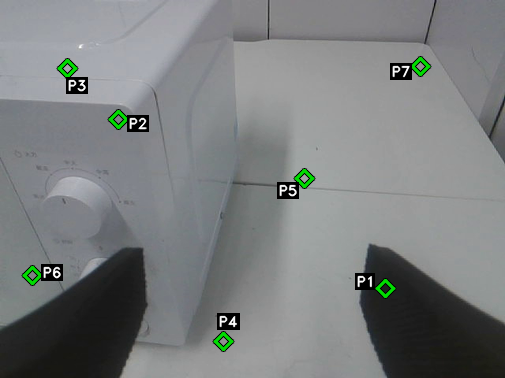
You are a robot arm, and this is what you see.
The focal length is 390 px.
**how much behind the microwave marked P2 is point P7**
About 0.660 m further away.

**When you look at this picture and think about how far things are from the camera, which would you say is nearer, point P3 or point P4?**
I'd say point P3.

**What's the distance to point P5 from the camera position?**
Maybe 0.570 m.

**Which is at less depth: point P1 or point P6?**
Pretty sure it's point P1.

